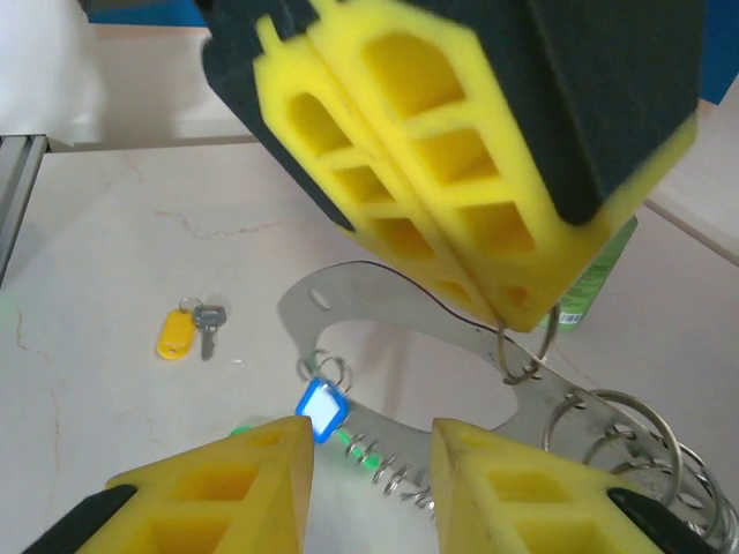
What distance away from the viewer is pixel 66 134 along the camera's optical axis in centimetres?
55.2

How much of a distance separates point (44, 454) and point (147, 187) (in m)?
0.30

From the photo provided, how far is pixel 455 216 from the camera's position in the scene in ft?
0.20

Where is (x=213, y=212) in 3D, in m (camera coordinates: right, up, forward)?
(-0.157, 0.065, 0.461)

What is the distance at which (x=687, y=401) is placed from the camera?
0.34 metres

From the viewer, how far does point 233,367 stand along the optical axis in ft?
1.05

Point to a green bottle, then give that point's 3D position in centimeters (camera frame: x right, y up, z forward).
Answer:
(601, 278), at (17.9, -0.1, 34.5)

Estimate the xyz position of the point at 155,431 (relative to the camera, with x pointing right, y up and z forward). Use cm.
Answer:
(-13.0, -9.4, 27.6)

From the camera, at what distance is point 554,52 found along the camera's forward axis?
4.0 centimetres

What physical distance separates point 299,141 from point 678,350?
42.8 centimetres

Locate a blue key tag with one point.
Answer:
[321, 406]

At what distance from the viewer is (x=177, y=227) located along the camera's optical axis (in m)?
0.43

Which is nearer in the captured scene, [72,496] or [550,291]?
[550,291]

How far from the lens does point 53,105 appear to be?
0.53 meters

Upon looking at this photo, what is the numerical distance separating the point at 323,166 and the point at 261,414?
0.835ft

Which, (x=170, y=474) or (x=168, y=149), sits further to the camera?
(x=168, y=149)

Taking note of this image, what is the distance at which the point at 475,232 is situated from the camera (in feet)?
0.21

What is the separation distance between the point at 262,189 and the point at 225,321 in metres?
0.20

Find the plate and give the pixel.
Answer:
(393, 296)
